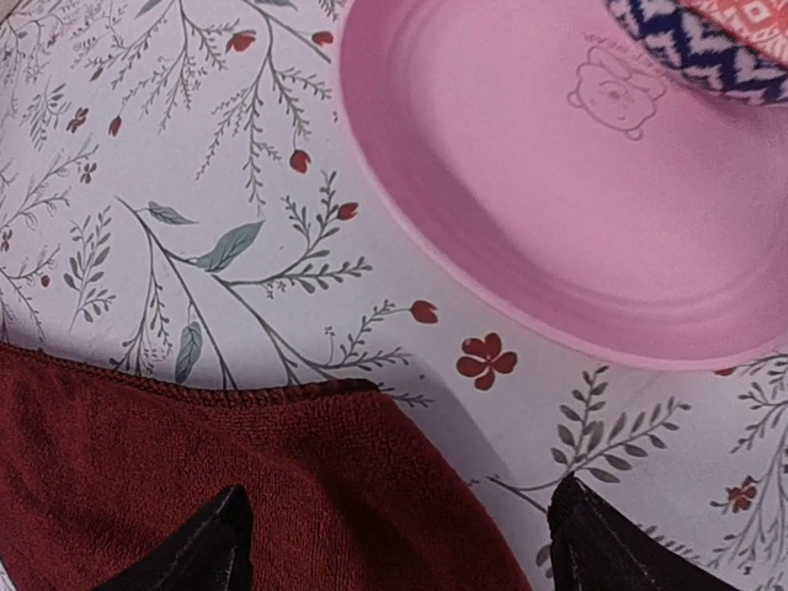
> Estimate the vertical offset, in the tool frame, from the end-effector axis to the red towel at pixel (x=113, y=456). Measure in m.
Down by 0.021 m.
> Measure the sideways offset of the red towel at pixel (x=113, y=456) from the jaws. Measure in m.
Left by 0.107 m.
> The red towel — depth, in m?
0.124 m.
